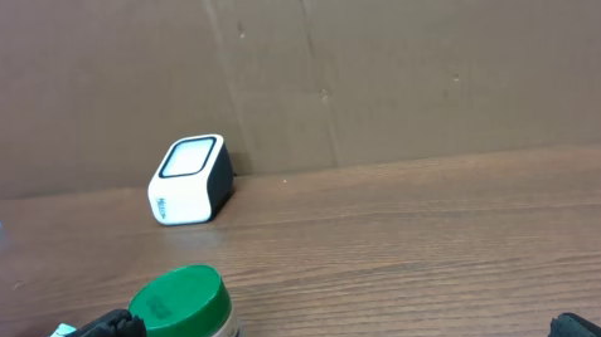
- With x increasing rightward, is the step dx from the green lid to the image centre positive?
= yes
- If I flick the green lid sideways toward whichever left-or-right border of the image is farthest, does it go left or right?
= right
